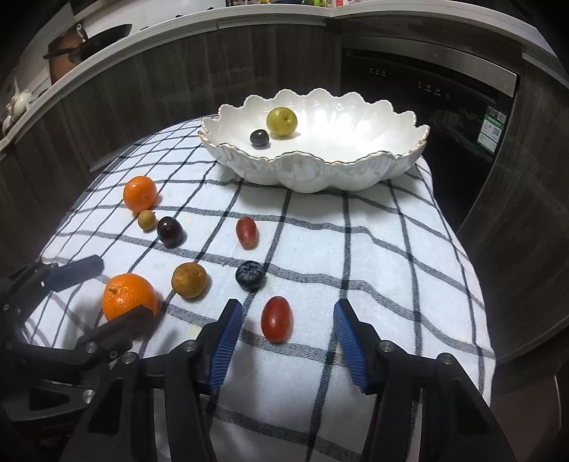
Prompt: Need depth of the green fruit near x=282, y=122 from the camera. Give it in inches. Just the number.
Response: 11.3

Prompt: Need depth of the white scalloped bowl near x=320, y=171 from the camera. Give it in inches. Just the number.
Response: 6.3

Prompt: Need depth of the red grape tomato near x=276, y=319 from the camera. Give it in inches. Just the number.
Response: 4.9

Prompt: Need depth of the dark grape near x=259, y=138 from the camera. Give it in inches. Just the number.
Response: 11.0

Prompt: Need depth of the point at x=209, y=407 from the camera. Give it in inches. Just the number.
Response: 3.9

